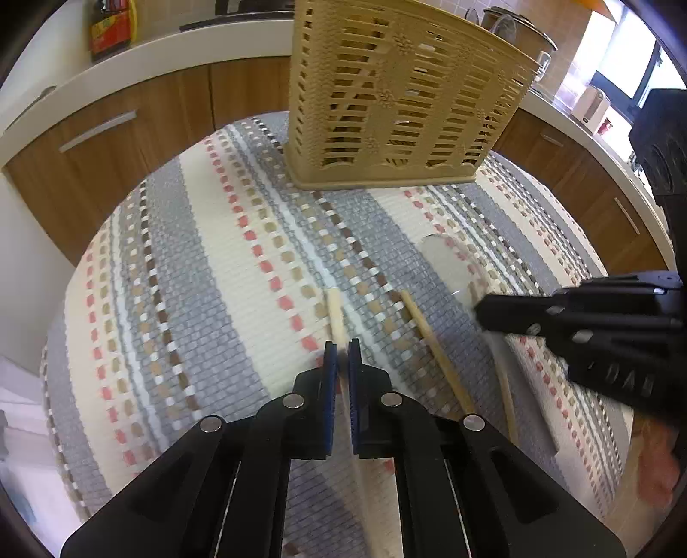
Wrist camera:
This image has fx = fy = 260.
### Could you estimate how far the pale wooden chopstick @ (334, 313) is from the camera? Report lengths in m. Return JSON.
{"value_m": 0.142}

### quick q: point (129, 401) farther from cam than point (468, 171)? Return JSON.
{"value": false}

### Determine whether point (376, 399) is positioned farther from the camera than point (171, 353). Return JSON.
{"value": false}

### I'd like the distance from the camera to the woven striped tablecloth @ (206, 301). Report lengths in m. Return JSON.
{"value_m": 0.133}

